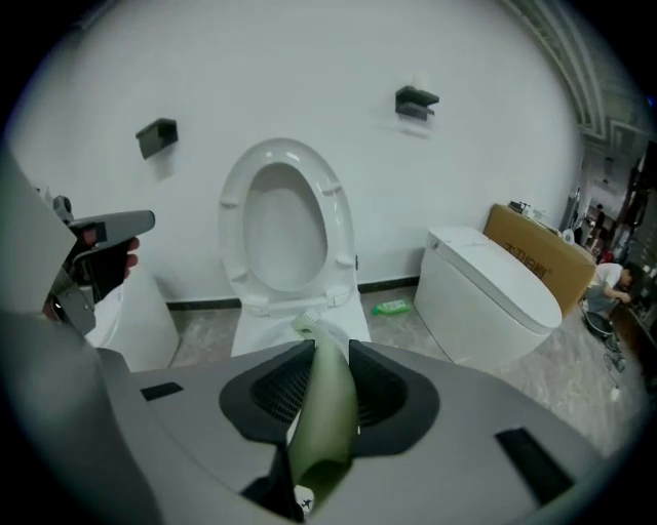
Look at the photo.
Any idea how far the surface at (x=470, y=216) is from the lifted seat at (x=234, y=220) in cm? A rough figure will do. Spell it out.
One hundred twenty-seven centimetres
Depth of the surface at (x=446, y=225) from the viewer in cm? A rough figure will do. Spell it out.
Eighty-one centimetres
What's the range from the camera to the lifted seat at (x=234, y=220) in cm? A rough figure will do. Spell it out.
Thirty-three centimetres
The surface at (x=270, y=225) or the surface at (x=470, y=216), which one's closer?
The surface at (x=270, y=225)
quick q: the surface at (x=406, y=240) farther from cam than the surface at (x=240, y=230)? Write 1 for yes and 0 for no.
1
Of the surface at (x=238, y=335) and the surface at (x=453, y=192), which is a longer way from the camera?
The surface at (x=453, y=192)
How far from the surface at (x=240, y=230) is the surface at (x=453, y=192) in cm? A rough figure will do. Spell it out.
One hundred four centimetres
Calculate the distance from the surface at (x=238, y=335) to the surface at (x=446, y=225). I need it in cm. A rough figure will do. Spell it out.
One hundred fifteen centimetres
